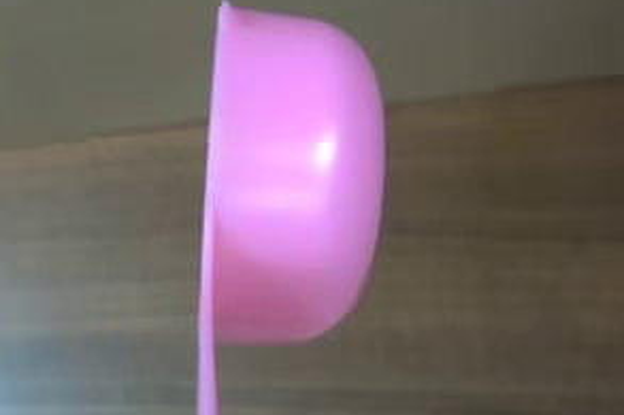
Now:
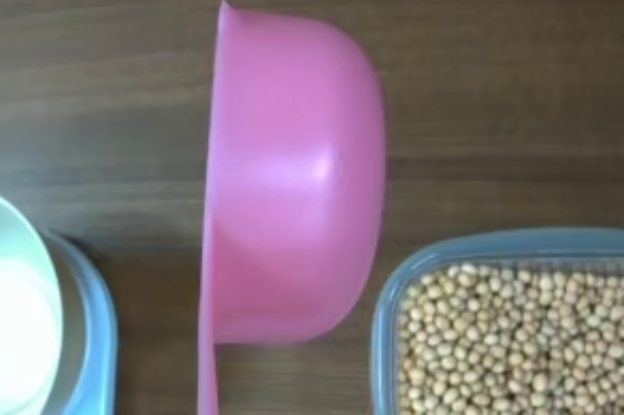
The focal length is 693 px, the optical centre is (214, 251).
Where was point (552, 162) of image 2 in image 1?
[478, 399]
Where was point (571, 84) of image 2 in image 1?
[490, 328]
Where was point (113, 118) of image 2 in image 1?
[81, 342]
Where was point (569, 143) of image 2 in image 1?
[492, 382]
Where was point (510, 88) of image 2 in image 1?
[437, 330]
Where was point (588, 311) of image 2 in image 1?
out of view
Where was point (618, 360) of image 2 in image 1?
out of view
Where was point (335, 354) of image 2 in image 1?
out of view
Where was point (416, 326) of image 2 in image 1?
out of view
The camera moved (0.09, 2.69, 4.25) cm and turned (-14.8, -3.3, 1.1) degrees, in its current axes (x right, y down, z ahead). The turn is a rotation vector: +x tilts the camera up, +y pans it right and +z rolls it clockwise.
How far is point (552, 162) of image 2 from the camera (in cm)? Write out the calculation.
Same point in image 1: (478, 399)
Lens distortion: small
Corrected for the turn = (478, 399) rotated by (14.8, 3.3, -1.1) degrees = (520, 214)
Disparity in y = 214 - 162 = 52 px
Pixels from centre = 214 - 251 = -37 px
Depth = (focal length × move down - pixels from centre × move ahead) / disparity = (693 × 2.69 - (-37) × 4.25) / 52 = (1864.17 - (-157.25)) / 52 = 2021.42 / 52 = 38.9 cm
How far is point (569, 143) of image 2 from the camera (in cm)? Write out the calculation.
Same point in image 1: (492, 382)
Lens distortion: small
Corrected for the turn = (492, 382) rotated by (14.8, 3.3, -1.1) degrees = (536, 197)
Disparity in y = 197 - 143 = 54 px
Pixels from centre = 197 - 251 = -54 px
Depth = (focal length × move down - pixels from centre × move ahead) / disparity = (693 × 2.69 - (-54) × 4.25) / 54 = (1864.17 - (-229.5)) / 54 = 2093.67 / 54 = 38.8 cm
